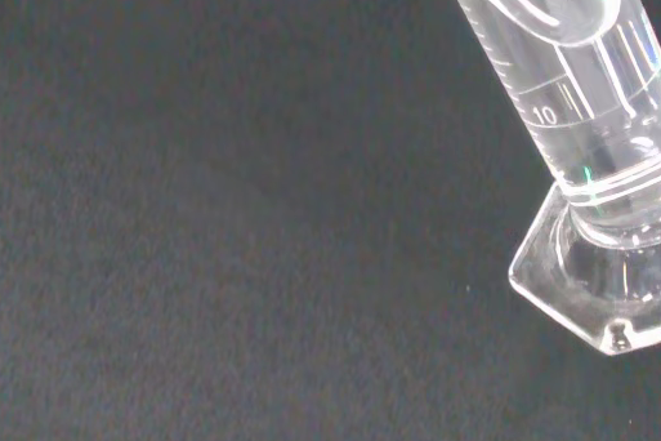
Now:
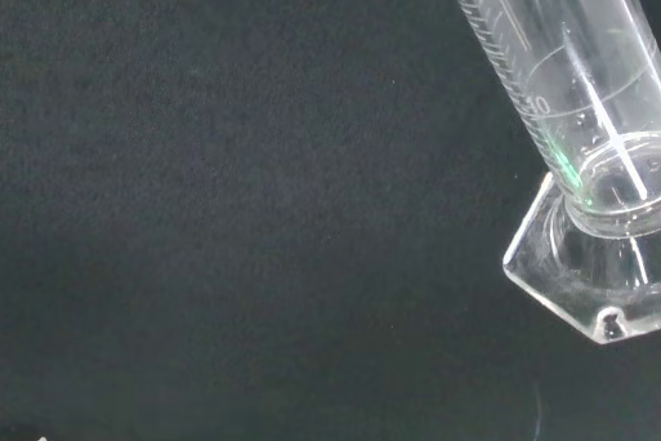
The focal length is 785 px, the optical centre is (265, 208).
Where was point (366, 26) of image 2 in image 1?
[431, 221]
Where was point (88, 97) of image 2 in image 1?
[111, 284]
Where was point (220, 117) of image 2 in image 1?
[260, 317]
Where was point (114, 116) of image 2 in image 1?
[138, 308]
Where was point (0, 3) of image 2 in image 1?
[29, 175]
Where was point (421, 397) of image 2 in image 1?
out of view
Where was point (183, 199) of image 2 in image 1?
[211, 416]
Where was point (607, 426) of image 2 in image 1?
out of view
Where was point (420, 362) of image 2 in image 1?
out of view
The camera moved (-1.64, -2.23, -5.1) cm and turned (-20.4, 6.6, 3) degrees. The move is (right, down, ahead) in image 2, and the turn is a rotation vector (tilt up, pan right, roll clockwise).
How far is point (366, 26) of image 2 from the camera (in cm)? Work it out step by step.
In image 1: (431, 221)
Lens distortion: small
Without the rotation = (431, 221) rotated by (20.4, -6.6, -3) degrees = (338, -74)
Disparity in y = -74 − 26 = -100 px
Pixels from centre = -74 − 208 = -282 px
Depth = (focal length × move down − pixels from centre × move ahead) / disparity = (785 × (-2.23) − (-282) × (-5.1)) / (-100) = (-1750.55 − 1438.2) / (-100) = -3188.75 / (-100) = 31.9 cm
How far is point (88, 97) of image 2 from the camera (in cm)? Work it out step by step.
In image 1: (111, 284)
Lens distortion: small
Without the rotation = (111, 284) rotated by (20.4, -6.6, -3) degrees = (5, 9)
Disparity in y = 9 − 97 = -88 px
Pixels from centre = 9 − 208 = -199 px
Depth = (focal length × move down − pixels from centre × move ahead) / disparity = (785 × (-2.23) − (-199) × (-5.1)) / (-88) = (-1750.55 − 1014.9) / (-88) = -2765.45 / (-88) = 31.4 cm
